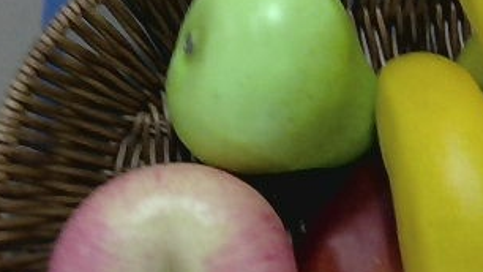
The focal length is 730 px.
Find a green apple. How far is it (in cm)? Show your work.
Location: (272, 78)
Endpoints: (169, 68), (370, 68)
Size in the image = 370 − 169 = 201 px
Physical size ≈ 7.1 cm
Distance from the camera = focal length × physical size / size in the image = 730 × 7.1 / 201 = 25.8 cm
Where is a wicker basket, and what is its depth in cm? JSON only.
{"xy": [82, 114], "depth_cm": 28.2}
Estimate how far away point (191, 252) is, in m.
0.219
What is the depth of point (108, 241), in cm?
22.0
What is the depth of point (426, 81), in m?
0.230
